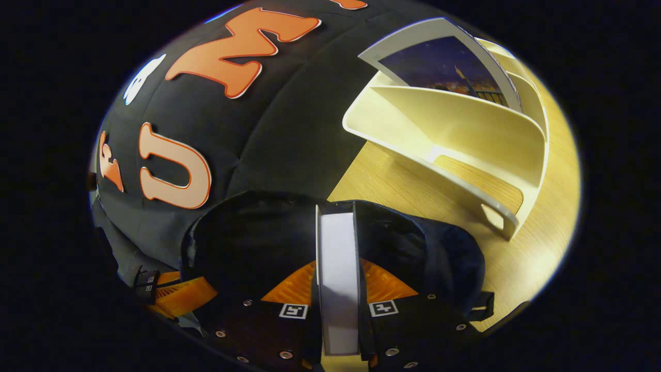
Input: Camera-to-point [326, 98] range in meters? Digits only.
Output: 0.365
Input: Is point [340, 146] in excess of 1 meter from the lens? Return a boolean.
Output: false
Input: Point [420, 211] is less than 0.1 meters from camera, true? Return a boolean.
Output: false
Input: Estimate the distance between the camera and point [396, 284]. In meters, please. Digits only.
Output: 0.087
Input: Distance of point [357, 93] from the lens in meters? Digits only.
Output: 0.382
